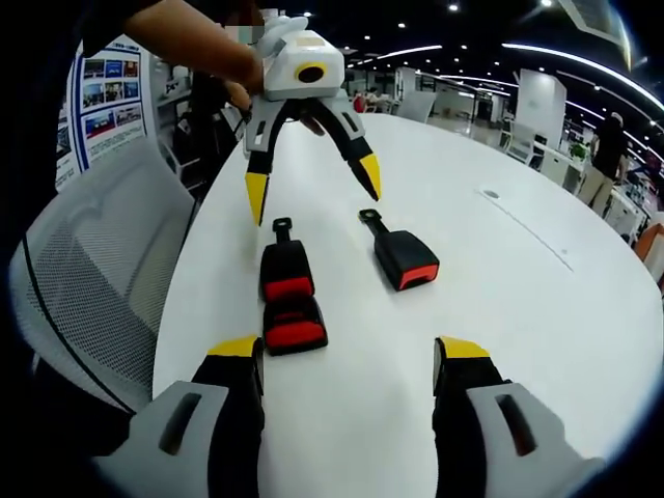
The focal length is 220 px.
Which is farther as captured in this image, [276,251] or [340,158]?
[340,158]

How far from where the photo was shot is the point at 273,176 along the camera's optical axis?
1.602ft

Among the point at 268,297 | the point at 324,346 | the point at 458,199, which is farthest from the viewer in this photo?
the point at 458,199

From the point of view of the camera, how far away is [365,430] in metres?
0.12

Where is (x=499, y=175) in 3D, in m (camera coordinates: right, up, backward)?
(0.504, 0.216, -0.531)

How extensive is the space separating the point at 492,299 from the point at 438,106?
646.2 cm

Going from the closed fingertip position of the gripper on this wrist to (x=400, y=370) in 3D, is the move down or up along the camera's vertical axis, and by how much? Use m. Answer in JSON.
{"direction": "down", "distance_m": 0.041}

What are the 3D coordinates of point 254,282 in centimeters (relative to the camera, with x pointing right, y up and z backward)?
(-9.5, -4.3, -23.2)

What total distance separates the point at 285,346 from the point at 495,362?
0.620 feet

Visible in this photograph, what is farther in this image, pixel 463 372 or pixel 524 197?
pixel 524 197

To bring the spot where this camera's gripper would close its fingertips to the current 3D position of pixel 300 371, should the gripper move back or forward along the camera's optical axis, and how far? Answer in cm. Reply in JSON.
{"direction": "forward", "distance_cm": 2.9}

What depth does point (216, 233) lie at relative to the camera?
0.31 metres

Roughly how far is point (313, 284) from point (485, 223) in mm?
304

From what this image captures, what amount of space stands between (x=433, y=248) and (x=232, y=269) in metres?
0.26

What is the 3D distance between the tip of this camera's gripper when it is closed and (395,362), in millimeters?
65

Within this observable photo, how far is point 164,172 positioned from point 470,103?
661.2cm

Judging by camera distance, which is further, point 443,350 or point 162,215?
point 162,215

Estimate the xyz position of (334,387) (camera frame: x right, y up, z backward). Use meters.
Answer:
(-0.004, -0.111, -0.144)

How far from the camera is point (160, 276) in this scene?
235 millimetres

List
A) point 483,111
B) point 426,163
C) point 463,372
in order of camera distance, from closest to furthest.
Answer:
point 463,372 → point 426,163 → point 483,111

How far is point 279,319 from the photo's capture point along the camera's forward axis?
16.4cm

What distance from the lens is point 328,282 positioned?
231 mm

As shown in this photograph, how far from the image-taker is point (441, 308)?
0.20 metres

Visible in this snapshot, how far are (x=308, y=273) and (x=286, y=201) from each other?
0.22 m

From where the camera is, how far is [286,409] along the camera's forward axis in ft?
0.42

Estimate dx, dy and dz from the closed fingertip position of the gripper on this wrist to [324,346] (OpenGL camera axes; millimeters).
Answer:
(-17, -23, -44)

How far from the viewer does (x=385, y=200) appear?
0.38 meters
